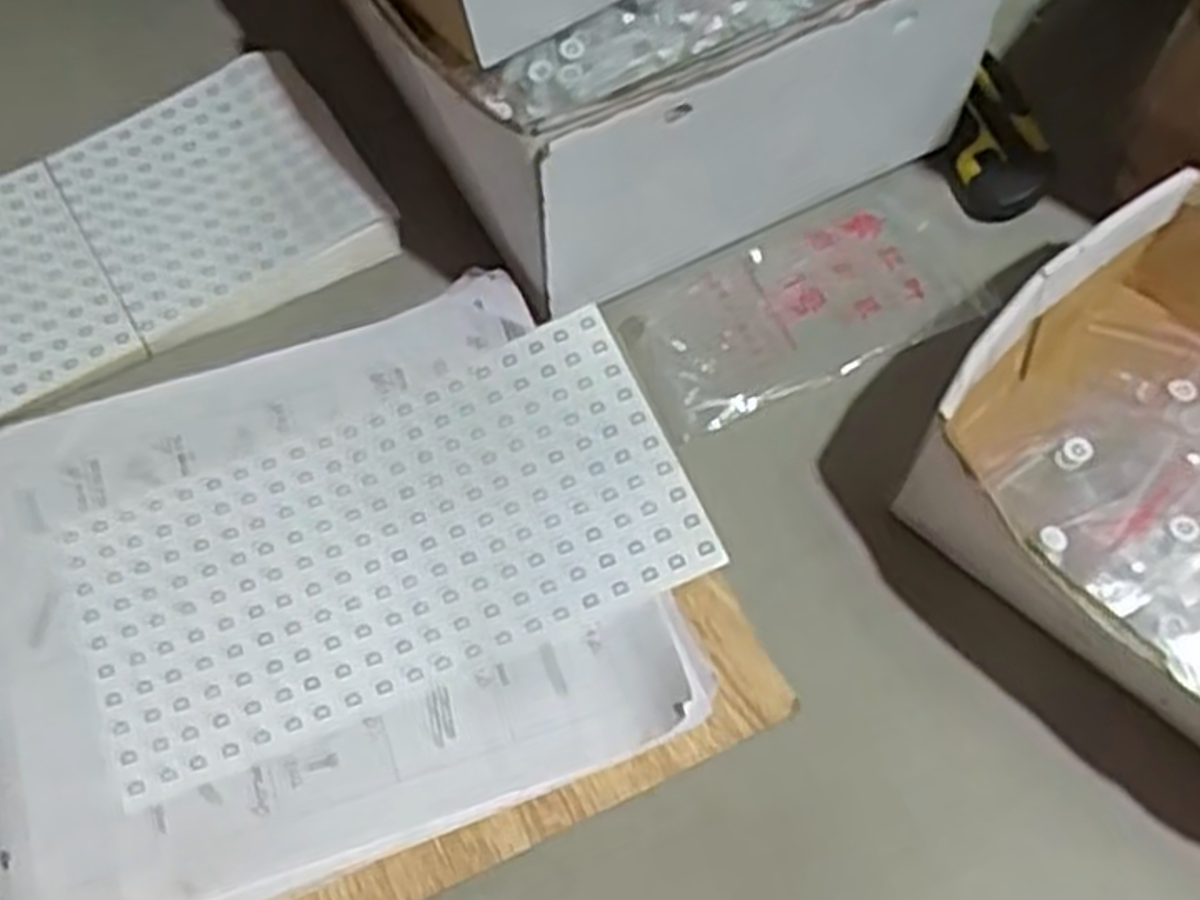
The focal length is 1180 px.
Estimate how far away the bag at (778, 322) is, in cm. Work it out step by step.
Opposite edges: (642, 382), (970, 228)
Physical span ≈ 15.3 cm
Span in pixels = sqrt((970 - 642)^2 + (382 - 228)^2) = 362 px
Distance = focal length * physical span / span in pixels = 1180 * 15.3 / 362 = 49.9 cm
